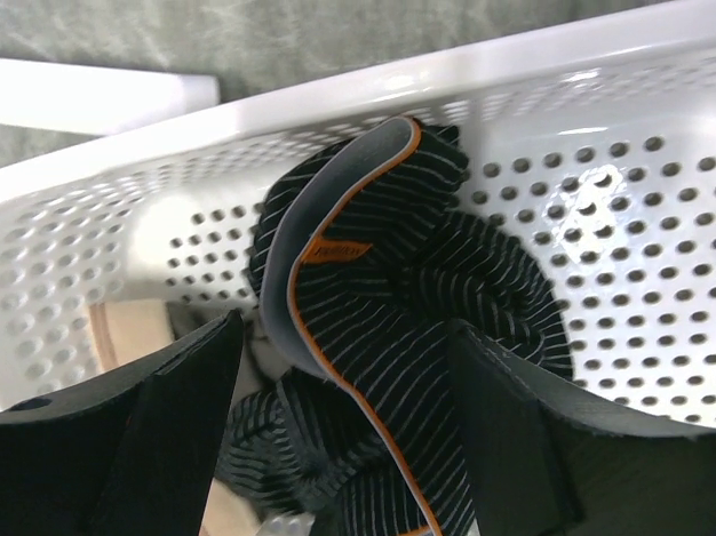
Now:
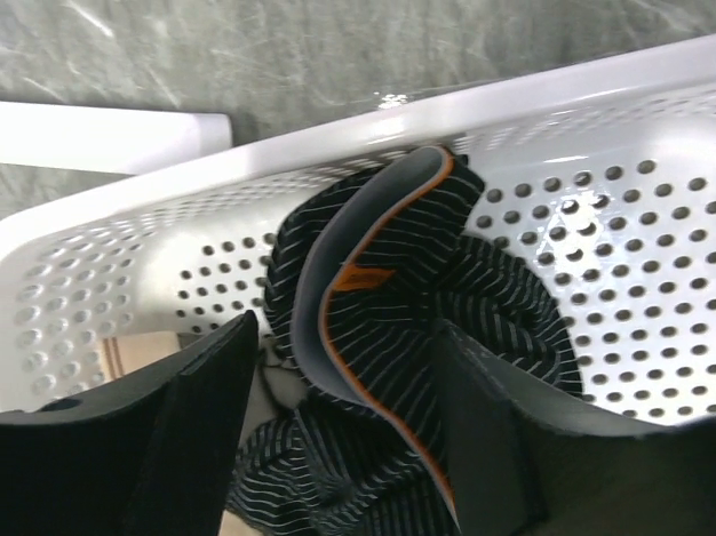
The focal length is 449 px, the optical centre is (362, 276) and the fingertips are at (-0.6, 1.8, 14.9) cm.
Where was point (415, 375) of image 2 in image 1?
[384, 351]
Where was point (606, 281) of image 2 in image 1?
[605, 264]
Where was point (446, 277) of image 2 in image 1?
[434, 253]
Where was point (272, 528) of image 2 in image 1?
[258, 496]
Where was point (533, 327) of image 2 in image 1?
[524, 309]
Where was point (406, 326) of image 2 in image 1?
[383, 301]
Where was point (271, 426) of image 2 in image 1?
[256, 398]
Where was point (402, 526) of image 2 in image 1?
[376, 502]
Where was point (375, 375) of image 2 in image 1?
[341, 349]
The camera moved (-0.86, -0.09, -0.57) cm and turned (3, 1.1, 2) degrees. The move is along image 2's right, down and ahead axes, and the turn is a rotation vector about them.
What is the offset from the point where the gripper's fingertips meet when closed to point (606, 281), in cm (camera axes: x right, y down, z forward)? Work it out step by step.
Match in image 1: (605, 264)
Lens distortion: small, but the point shifts too little to triangulate reliably
Depth ≈ 19.6 cm
Right of the camera = (x − centre x) × depth ÷ focal length = (606 − 362) × 19.6 ÷ 449 = 10.7 cm
Down from the camera = (y − centre y) × depth ÷ focal length = (281 − 276) × 19.6 ÷ 449 = 0.2 cm
Offset = (right, down, depth) − fingertips = (10.7, 0.2, 19.6) − (-0.6, 1.8, 14.9) = (11.3, -1.6, 4.7) cm
Would the fingertips close on that exact spot? no
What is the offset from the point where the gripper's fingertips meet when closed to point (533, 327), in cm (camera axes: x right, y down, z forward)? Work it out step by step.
Match in image 1: (524, 309)
Lens distortion: small
Corrected for the turn = (524, 309) rotated by (-3, -1.1, -2) degrees = (517, 327)
Parallax in x = 517 − 533 = -16 px
Pixels from centre = 517 − 362 = 155 px
Depth = (focal length × move right − pixels from centre × move ahead) ÷ parallax = (449 × (-0.86) − 155 × (-0.57)) ÷ (-16) = (-386.14 − (-88.35)) ÷ (-16) = -297.79 ÷ (-16) = 18.6 cm
Right of the camera = (x − centre x) × depth ÷ focal length = (533 − 362) × 18.6 ÷ 449 = 7.1 cm
Down from the camera = (y − centre y) × depth ÷ focal length = (327 − 276) × 18.6 ÷ 449 = 2.1 cm
Offset = (right, down, depth) − fingertips = (7.1, 2.1, 18.6) − (-0.6, 1.8, 14.9) = (7.7, 0.3, 3.7) cm
Would the fingertips close on that exact spot? no
